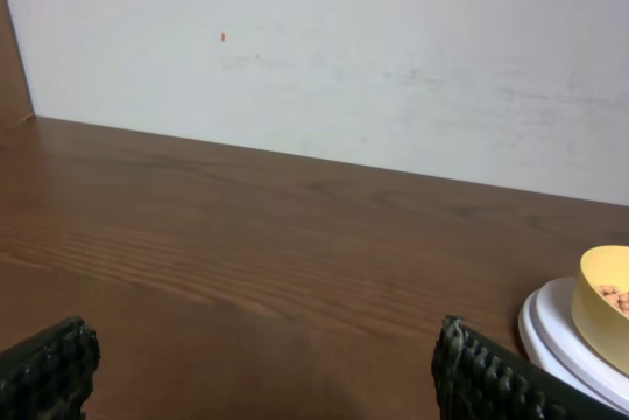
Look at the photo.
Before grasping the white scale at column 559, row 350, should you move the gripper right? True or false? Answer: True
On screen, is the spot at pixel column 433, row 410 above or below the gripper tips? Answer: Below
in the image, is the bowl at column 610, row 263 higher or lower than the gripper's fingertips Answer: Higher
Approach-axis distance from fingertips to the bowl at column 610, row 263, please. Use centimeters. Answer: 18.0
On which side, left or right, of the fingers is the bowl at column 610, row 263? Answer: right
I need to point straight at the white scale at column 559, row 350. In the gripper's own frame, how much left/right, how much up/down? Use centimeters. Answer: right by 21.0, down by 13.9
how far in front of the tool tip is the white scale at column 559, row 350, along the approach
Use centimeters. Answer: 13.0
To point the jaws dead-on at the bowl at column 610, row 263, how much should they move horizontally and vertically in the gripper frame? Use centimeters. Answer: right by 27.2, down by 9.7
